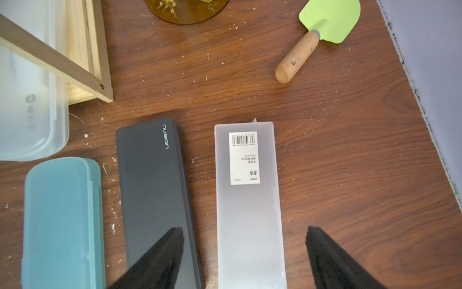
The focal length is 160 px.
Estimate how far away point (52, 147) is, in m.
0.188
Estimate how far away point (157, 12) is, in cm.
23.4
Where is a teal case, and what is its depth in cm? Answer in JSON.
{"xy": [63, 248], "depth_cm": 18.2}
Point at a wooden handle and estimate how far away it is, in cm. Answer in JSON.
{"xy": [304, 48], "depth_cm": 21.7}
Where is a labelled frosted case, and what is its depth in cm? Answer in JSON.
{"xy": [249, 225], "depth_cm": 17.6}
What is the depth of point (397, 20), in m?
0.266
